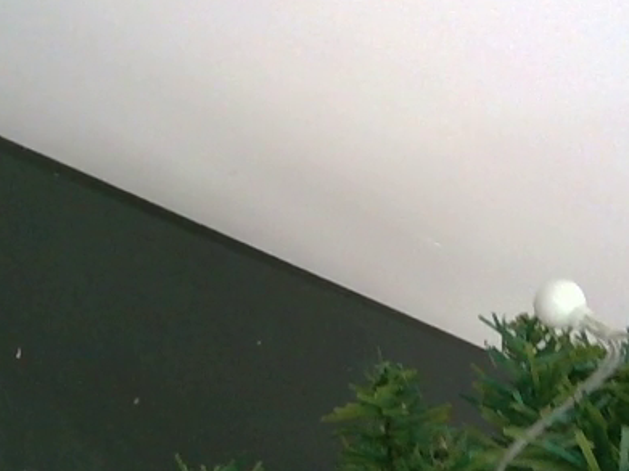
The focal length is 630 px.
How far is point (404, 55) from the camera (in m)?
0.482
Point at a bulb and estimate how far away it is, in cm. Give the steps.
Position in the image: (559, 306)
Opposite edges: (562, 280), (562, 327)
Span in the image = 327 − 280 = 47 px
True span ≈ 1.4 cm
Distance = focal length × true span / span in the image = 630 × 1.4 / 47 = 18.8 cm
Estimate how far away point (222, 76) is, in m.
0.503
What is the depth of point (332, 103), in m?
0.516
